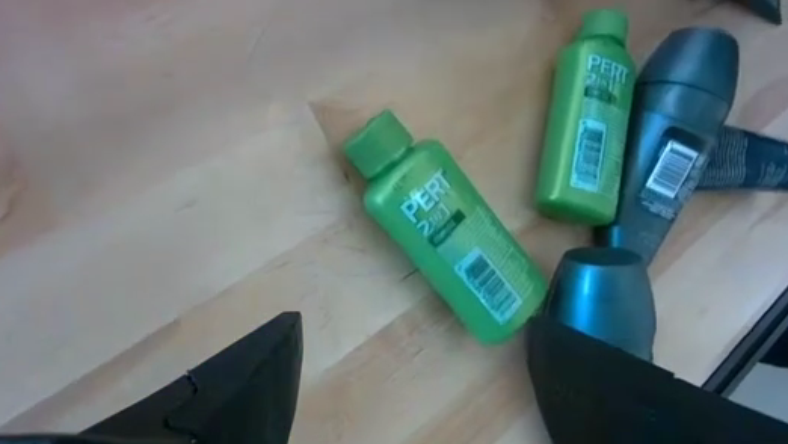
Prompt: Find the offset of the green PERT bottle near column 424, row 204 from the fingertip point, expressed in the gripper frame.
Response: Right by 0.9 cm, then up by 0.9 cm, then forward by 7.7 cm

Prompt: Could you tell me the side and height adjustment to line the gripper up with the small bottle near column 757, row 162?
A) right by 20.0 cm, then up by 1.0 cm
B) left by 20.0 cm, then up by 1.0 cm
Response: A

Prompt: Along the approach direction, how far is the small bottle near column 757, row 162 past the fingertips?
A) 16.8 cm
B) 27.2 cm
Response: A

